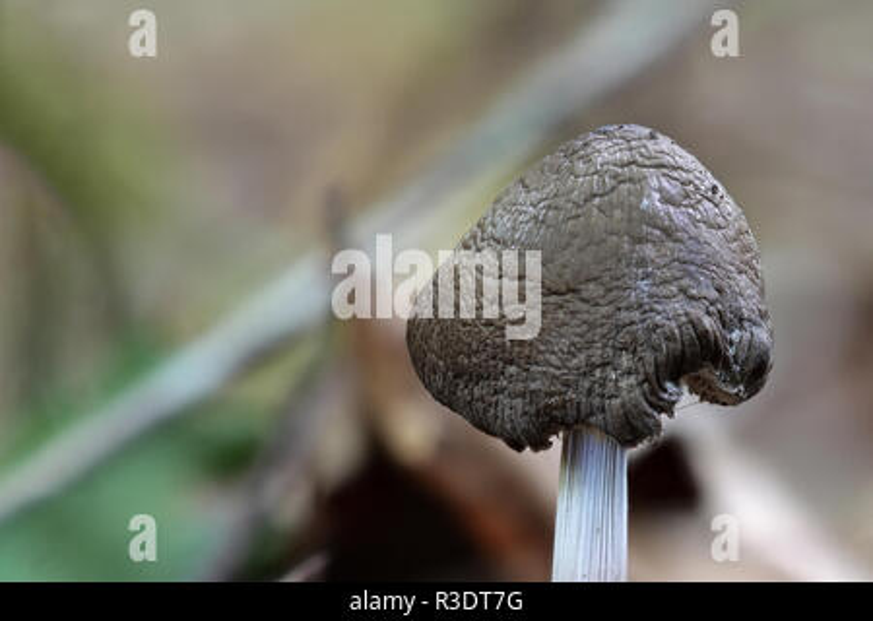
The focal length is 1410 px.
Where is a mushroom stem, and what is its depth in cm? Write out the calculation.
Pixel: (590, 509)
Opposite edges: (588, 581), (592, 427)
Size in the image = √((592 - 588)² + (581 - 427)²) = 154 px
Actual size ≈ 1.1 cm
Distance from the camera = focal length · actual size / size in the image = 1410 · 1.1 / 154 = 10.1 cm
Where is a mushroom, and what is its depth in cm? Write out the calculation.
Pixel: (606, 323)
Opposite edges: (555, 579), (664, 136)
Size in the image = √((664 - 555)² + (579 - 136)²) = 456 px
Actual size ≈ 3.0 cm
Distance from the camera = focal length · actual size / size in the image = 1410 · 3.0 / 456 = 9.3 cm
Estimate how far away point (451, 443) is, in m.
0.15
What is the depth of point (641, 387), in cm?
9.1
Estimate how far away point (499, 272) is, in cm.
9.6
